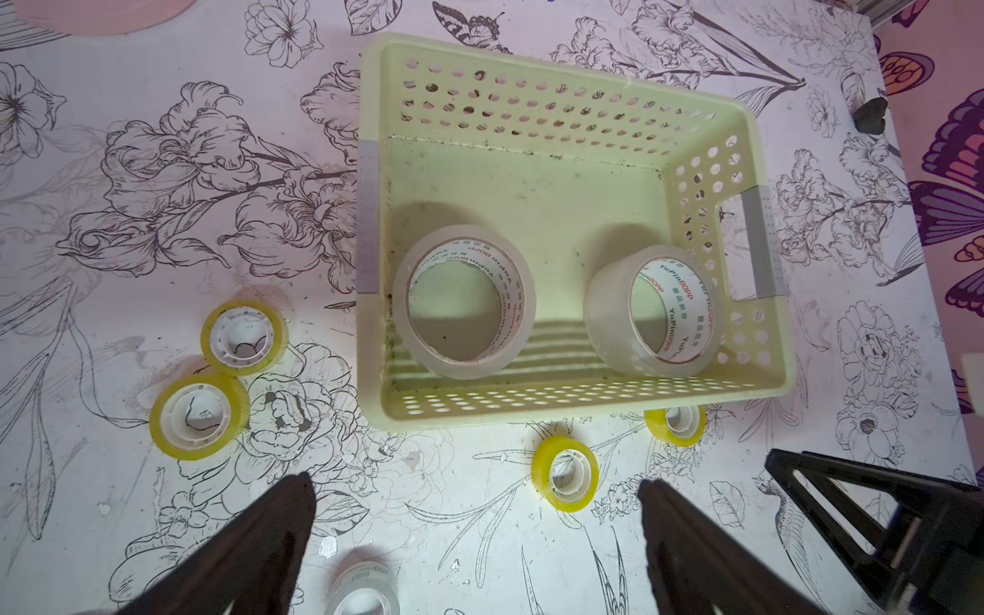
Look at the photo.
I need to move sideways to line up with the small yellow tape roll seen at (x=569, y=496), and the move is 7.2 centimeters right.
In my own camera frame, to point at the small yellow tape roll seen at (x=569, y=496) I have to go down.
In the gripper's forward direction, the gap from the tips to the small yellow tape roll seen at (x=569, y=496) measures 10.9 centimeters.
